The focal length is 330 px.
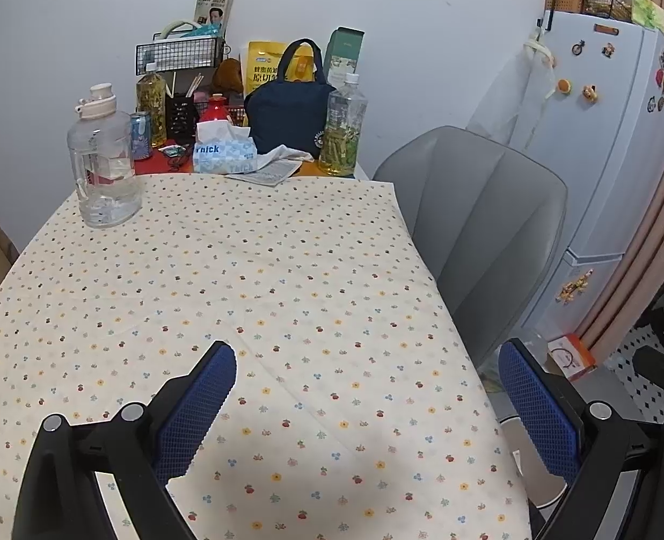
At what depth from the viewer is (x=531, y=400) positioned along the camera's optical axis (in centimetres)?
8.1

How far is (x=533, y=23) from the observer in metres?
0.831

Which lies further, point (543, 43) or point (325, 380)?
point (543, 43)

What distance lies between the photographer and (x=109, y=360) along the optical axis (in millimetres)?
284

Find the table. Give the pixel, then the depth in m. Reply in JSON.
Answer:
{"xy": [269, 283], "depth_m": 0.414}

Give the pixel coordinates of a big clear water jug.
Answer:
(104, 165)

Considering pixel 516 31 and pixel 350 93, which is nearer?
pixel 350 93

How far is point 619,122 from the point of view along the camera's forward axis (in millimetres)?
640

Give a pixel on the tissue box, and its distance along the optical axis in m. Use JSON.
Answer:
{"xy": [225, 158], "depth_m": 0.621}

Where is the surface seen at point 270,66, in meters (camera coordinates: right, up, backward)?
(-0.179, 0.539, -0.758)

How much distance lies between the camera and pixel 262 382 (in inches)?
11.98

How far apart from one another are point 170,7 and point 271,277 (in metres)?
0.939

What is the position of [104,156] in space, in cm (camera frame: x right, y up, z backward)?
(-35.9, 16.6, -40.1)

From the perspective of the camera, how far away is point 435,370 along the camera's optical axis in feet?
1.105

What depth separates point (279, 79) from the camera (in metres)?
0.676

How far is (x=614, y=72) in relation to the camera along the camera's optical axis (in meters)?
0.598

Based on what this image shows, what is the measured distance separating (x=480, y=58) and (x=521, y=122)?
29.8 centimetres

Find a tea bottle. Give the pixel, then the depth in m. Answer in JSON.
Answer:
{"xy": [345, 127], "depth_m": 0.657}

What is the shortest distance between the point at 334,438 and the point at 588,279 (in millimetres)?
1239

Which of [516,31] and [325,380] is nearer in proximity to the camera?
[325,380]

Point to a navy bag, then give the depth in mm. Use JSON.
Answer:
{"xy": [288, 114], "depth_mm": 696}

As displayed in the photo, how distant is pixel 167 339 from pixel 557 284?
1188 mm
